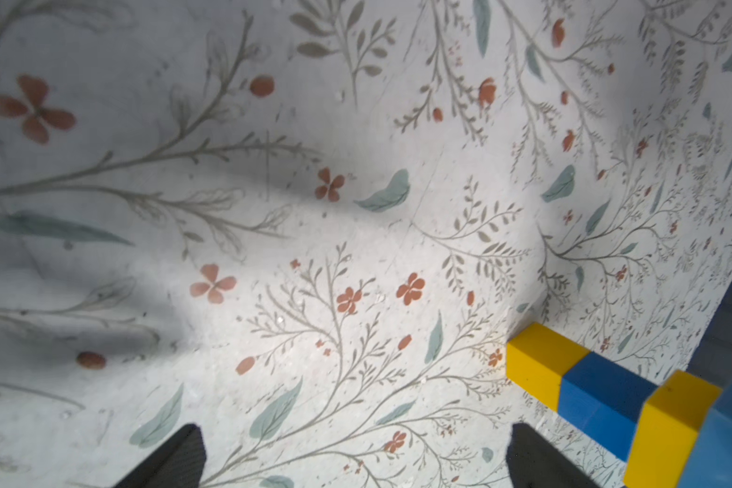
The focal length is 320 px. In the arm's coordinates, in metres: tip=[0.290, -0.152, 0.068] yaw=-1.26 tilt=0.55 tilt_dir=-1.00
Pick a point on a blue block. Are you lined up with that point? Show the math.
Blue block: pixel (603, 392)
Where the gripper would land: (292, 348)
Offset right in the image ≈ 0.160 m
Offset up in the image ≈ -0.046 m
Image right, in the arm's axes = (cos(yaw), sin(yaw)) = (cos(-1.26), sin(-1.26)) = (0.306, -0.952)
Image up, in the arm's axes = (-sin(yaw), cos(yaw)) = (0.952, 0.306)
Move = offset right * image right + offset up * image up = 0.160 * (0.306, -0.952) + (-0.046) * (0.952, 0.306) = (0.005, -0.166) m
Goal = tip + move = (0.290, -0.152) + (0.005, -0.166) = (0.295, -0.318) m
Distance to move = sqrt(0.005^2 + (-0.166)^2) = 0.166 m
Lined up (within 0.02 m)? 0.166 >= 0.02, so no
